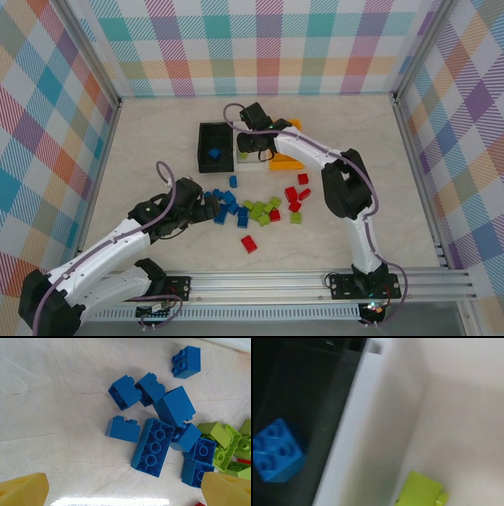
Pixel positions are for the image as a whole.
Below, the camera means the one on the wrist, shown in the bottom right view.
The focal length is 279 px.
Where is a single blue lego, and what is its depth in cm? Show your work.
Location: (275, 449)
Edge pixels: (261, 431), (290, 477)
Apparent span = sqrt((290 - 261)^2 + (477 - 431)^2) = 54 px
Physical span ≈ 3.6 cm
Distance from the camera = focal length * physical span / apparent span = 279 * 3.6 / 54 = 18.6 cm
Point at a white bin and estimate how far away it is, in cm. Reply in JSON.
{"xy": [493, 346], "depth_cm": 13.9}
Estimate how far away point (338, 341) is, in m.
0.18
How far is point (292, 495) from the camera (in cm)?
19.3
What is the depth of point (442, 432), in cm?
18.1
